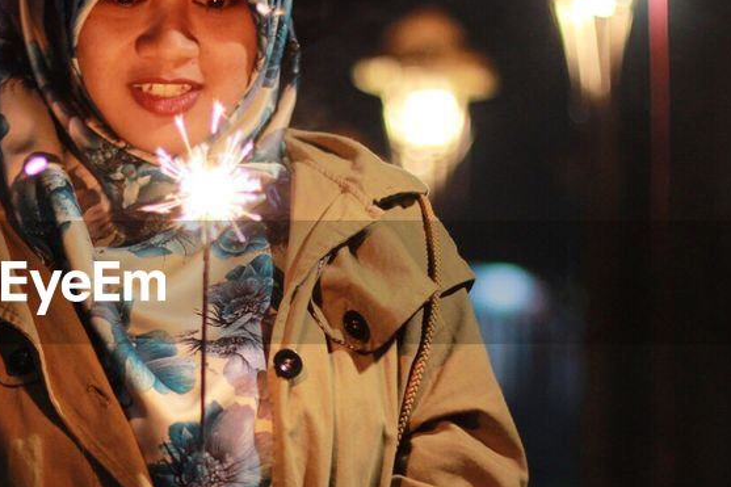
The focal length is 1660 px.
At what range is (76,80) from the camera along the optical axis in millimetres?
2221

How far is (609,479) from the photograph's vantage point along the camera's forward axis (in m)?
4.77

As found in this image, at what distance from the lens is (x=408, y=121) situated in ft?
9.36

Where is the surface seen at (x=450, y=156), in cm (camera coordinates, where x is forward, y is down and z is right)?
(295, -15, 15)

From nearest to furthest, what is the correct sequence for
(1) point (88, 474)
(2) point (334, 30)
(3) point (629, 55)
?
(1) point (88, 474)
(2) point (334, 30)
(3) point (629, 55)

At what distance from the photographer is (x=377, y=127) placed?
2.72 metres

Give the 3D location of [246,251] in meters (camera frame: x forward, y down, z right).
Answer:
(2.24, 0.01, -0.16)

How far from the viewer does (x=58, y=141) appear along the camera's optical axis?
2254 millimetres

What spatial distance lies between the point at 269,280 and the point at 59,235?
0.29 metres

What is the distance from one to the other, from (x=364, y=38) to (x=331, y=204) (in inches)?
20.0

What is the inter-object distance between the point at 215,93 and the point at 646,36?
6.39ft

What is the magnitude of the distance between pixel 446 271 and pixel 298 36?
0.47 metres

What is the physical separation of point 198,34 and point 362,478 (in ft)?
2.07

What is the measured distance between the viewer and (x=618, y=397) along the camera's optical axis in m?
9.33

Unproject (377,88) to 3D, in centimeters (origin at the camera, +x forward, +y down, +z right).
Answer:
(272, -25, 2)

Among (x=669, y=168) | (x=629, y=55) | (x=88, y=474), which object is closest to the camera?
(x=88, y=474)

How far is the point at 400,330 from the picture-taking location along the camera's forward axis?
2236 mm

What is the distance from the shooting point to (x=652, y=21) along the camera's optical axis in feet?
12.6

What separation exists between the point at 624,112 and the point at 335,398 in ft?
10.5

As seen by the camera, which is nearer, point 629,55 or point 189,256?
point 189,256

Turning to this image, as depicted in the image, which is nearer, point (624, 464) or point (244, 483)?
point (244, 483)

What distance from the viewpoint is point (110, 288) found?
2.20 m

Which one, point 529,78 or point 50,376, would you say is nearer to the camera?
point 50,376
